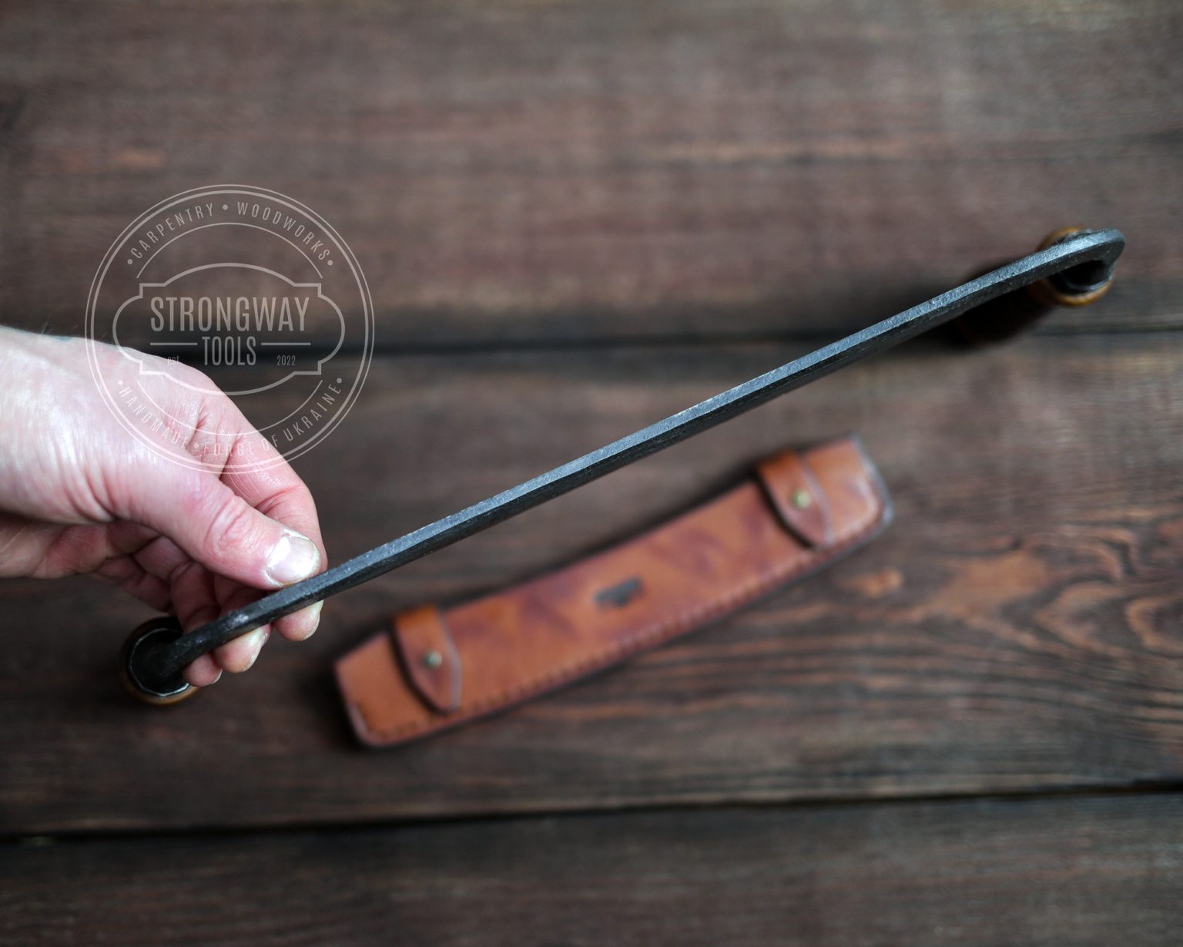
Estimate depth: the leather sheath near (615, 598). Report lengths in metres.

Approx. 0.492m

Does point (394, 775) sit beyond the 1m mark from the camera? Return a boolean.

False

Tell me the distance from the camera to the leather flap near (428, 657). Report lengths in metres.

Approx. 0.478m

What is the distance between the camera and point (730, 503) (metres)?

Approx. 0.504m

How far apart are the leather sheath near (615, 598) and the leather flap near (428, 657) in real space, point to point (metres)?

Approx. 0.080m

